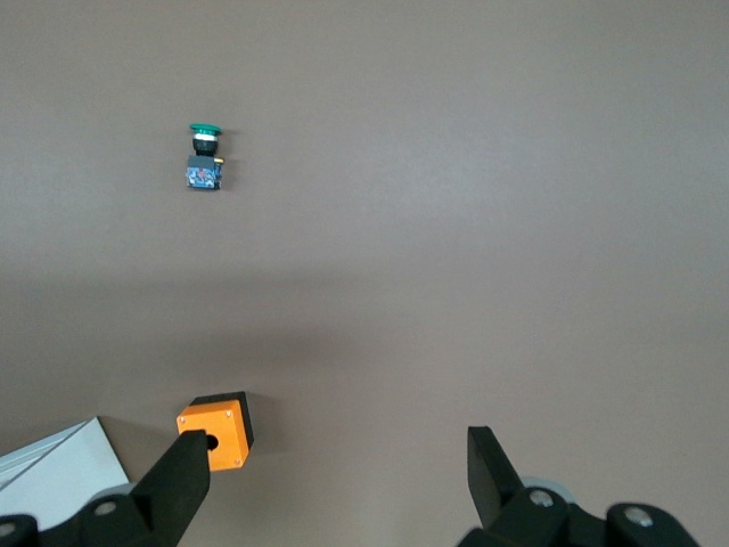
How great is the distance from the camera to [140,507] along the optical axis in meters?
0.112

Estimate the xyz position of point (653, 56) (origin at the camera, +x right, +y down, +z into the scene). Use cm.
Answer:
(36.3, -27.8, 55.4)

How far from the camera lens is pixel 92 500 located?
10.6cm

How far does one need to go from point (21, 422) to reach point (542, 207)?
0.778 metres

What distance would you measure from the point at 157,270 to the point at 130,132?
0.181 meters

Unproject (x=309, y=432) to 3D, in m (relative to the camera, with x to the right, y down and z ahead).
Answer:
(-0.082, 0.222, 0.622)

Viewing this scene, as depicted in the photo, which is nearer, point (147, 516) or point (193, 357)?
point (147, 516)

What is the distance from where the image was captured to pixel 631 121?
56.5cm

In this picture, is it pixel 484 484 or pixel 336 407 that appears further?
pixel 336 407

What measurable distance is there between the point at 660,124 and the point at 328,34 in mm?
441

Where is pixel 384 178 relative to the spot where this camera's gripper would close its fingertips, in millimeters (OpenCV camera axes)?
(33, -186, 410)

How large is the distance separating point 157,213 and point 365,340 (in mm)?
323

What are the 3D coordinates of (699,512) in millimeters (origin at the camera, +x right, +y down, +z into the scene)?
(487, 347, 641)

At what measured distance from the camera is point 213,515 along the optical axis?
639mm

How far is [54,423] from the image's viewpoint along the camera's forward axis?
24.25 inches

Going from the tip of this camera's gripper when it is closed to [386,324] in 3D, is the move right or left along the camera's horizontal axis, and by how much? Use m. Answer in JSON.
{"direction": "right", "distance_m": 0.037}

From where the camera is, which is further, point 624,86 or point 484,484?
point 624,86

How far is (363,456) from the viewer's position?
0.628 metres

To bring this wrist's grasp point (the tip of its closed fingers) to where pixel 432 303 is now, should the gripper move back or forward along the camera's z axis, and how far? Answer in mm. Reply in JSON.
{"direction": "forward", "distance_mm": 434}

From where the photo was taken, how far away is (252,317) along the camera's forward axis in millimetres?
599

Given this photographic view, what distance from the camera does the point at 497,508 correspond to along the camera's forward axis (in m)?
0.115

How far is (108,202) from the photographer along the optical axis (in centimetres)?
57.6

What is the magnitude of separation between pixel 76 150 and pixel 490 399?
64.6 centimetres

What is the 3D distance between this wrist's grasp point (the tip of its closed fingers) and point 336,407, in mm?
471

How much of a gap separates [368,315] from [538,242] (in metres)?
0.247
